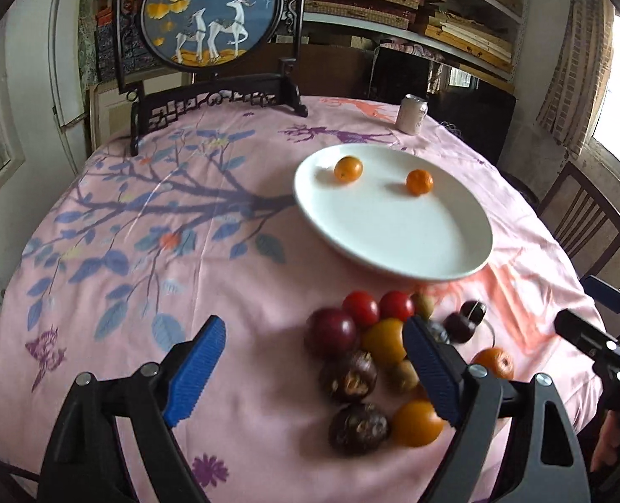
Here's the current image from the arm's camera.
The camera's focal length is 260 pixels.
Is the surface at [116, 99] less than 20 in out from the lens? no
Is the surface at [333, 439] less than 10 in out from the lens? yes
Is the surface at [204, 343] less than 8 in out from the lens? yes
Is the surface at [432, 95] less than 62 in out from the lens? yes
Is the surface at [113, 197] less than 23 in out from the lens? yes
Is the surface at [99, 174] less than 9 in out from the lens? no
